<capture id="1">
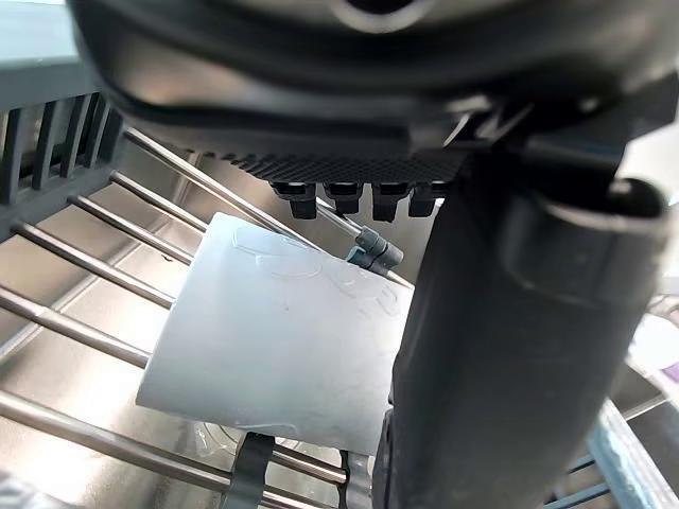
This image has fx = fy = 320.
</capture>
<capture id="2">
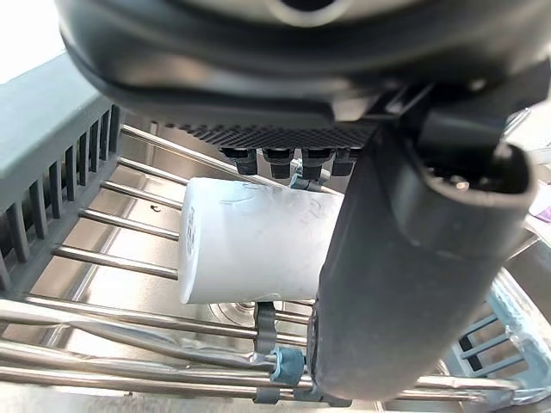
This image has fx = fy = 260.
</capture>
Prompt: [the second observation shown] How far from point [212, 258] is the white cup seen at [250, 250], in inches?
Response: ~0.7 inches

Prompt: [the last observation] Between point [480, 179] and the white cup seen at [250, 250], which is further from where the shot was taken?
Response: the white cup seen at [250, 250]

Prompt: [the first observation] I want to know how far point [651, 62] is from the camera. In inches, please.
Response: ~1.6 inches

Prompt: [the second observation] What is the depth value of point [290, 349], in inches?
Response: ~4.8 inches

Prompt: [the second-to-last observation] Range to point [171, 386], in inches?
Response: ~4.0 inches

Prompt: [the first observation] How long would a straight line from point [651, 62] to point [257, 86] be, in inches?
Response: ~2.0 inches

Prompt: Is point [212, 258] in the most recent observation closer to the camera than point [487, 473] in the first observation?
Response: no

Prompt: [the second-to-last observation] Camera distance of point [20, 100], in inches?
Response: ~5.3 inches

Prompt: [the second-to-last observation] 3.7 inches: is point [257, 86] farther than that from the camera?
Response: no

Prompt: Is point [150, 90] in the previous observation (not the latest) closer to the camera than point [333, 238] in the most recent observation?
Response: yes

